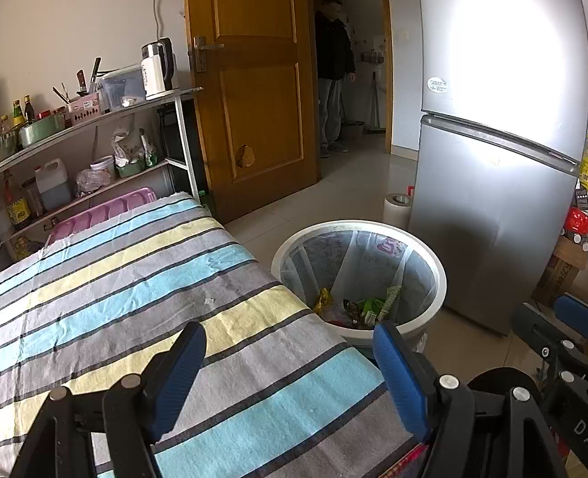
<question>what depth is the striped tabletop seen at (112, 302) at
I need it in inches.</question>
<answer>10.6 inches</answer>
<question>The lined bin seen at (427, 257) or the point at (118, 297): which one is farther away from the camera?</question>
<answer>the lined bin seen at (427, 257)</answer>
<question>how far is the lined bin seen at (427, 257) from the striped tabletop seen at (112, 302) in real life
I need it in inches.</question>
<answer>17.0 inches</answer>
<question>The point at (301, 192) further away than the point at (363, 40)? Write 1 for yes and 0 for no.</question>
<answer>0</answer>
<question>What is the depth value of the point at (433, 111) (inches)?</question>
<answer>25.2 inches</answer>
